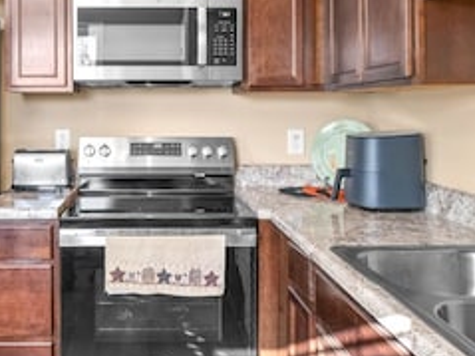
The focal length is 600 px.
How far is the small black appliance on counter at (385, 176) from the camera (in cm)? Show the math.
Endpoints: (333, 183), (427, 183)
Actual size ≈ 34.8 cm
Apparent size = 427 - 333 = 94 px
Depth = focal length × actual size / apparent size = 600 × 34.8 / 94 = 222.1 cm
